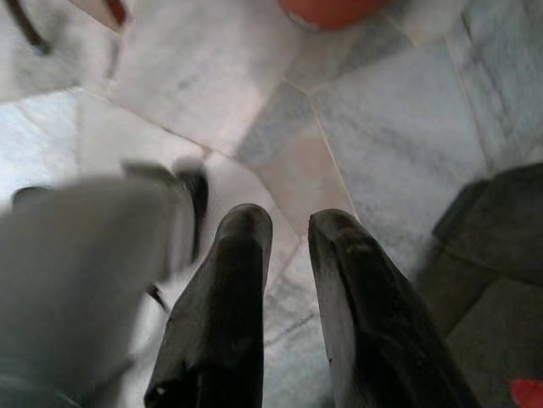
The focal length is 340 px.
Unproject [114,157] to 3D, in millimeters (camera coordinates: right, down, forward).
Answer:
(-272, -72, 598)

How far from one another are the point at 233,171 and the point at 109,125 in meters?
0.226

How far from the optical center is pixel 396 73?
635 mm

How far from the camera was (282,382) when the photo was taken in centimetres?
67.5

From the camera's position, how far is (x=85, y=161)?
0.595 m

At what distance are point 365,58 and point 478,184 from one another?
329 mm

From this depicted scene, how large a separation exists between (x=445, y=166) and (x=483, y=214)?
0.394 ft

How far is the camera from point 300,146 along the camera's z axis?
24.48 inches

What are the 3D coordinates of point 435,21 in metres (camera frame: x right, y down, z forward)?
(0.309, -0.328, 0.631)

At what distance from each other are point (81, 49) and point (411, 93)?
0.591 meters

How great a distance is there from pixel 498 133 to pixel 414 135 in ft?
0.578

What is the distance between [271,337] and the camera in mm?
671

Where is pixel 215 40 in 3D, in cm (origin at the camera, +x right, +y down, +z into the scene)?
(-9.6, -27.5, 59.4)

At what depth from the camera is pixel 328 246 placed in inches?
3.16

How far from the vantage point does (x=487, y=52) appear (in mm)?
655

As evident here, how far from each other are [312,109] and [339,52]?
112 millimetres

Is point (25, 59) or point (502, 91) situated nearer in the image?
point (25, 59)

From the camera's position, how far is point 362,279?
0.064 metres

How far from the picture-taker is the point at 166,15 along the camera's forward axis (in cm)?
58.3
